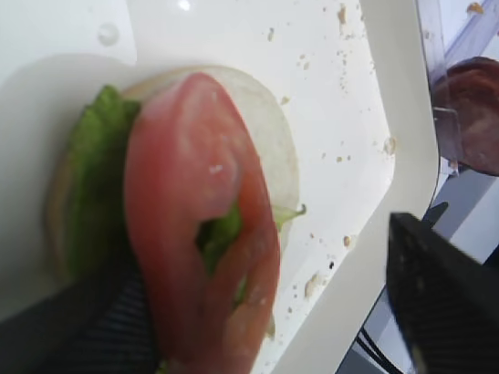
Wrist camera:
What lateral offset separates the tomato slice from the gripper's fingertips? [cm] Format: JSON Count left as positive. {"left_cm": 2.1}
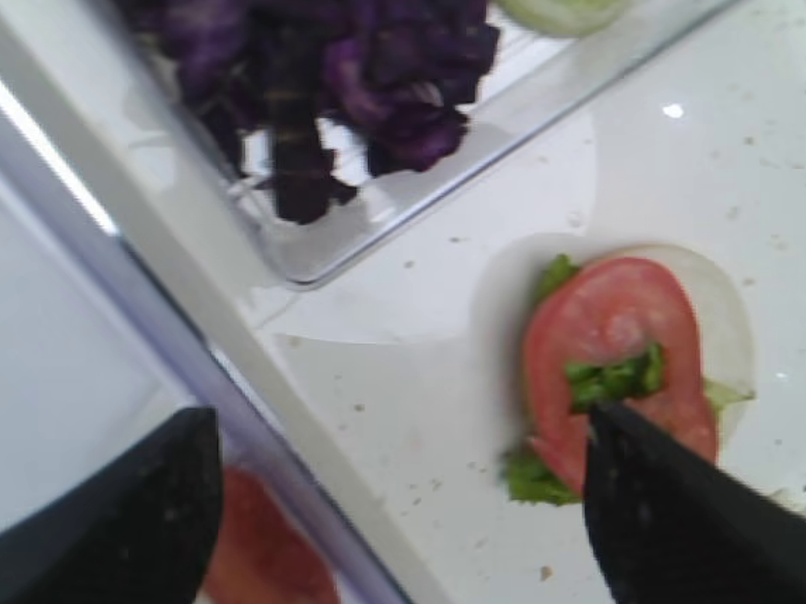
What lateral offset separates the tomato slice @ (268,580) from the gripper's fingertips? [cm] Format: JSON Positive means left. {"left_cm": 3.6}
